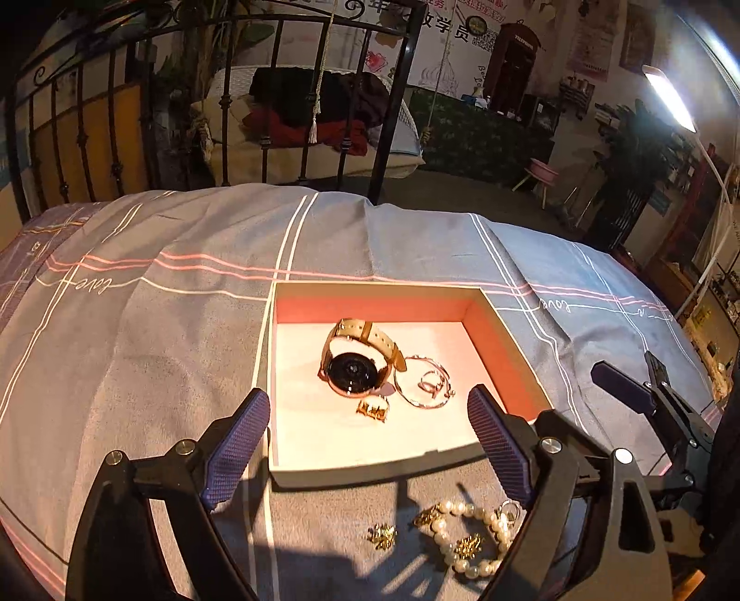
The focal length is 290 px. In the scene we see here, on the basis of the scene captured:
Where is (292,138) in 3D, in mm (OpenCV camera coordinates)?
(-335, -753, 1043)

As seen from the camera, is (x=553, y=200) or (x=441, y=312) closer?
(x=441, y=312)

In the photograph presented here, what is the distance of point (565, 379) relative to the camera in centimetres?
25.5

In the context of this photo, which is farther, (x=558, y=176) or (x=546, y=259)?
(x=558, y=176)

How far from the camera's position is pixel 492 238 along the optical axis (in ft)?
1.459

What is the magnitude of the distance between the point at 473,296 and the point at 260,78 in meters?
1.492

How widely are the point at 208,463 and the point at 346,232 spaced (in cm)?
33.7

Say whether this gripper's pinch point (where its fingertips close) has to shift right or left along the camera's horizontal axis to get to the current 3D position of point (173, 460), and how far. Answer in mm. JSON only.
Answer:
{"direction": "left", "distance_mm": 57}

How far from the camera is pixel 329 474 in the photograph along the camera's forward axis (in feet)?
0.440

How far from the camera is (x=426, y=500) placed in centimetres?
15.9

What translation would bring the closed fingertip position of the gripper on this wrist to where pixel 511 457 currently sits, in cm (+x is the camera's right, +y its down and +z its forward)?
(4.3, 0.9, -6.0)

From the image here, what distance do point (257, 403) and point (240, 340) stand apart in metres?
0.140

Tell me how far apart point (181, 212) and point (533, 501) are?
45.5 cm

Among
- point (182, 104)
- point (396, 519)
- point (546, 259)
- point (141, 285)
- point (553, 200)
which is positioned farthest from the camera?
point (553, 200)

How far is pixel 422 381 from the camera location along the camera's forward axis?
0.236 metres

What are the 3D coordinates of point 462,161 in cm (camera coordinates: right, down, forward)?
(84.9, -136.7, 223.5)

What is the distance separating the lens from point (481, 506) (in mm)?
157

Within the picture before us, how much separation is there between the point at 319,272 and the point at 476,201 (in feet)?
6.818

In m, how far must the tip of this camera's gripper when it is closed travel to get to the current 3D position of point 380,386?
0.089

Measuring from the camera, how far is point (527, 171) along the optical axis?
7.598 feet

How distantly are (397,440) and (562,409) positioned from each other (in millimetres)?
176

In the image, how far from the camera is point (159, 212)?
0.314 m

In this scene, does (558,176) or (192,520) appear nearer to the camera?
(192,520)

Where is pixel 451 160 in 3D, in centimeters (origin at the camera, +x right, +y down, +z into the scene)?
(72.5, -134.2, 220.1)

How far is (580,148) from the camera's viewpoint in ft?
6.593

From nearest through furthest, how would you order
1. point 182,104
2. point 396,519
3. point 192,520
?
point 192,520 → point 396,519 → point 182,104

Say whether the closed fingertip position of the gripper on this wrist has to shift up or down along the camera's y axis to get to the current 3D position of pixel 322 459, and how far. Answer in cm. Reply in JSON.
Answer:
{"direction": "down", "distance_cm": 6.6}
